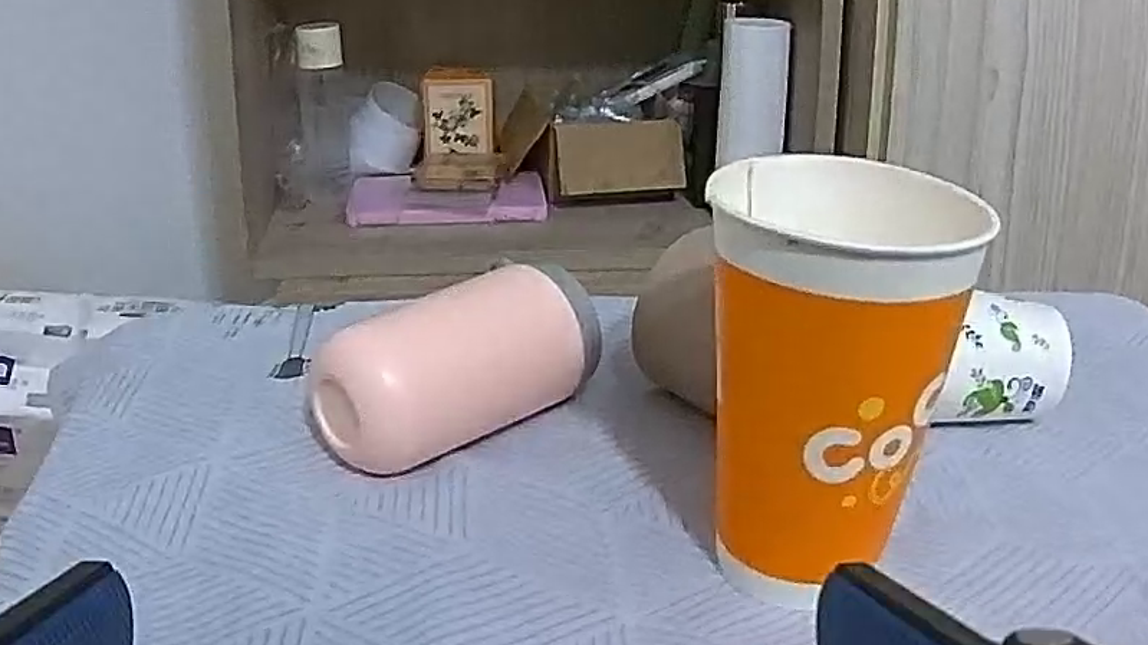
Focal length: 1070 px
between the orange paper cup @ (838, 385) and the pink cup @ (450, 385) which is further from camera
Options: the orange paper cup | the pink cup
the pink cup
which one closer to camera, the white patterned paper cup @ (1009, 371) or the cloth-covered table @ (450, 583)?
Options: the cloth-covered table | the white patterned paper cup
the cloth-covered table
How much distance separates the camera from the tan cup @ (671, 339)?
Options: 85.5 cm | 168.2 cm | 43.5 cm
43.5 cm
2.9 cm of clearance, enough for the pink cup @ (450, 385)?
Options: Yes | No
No
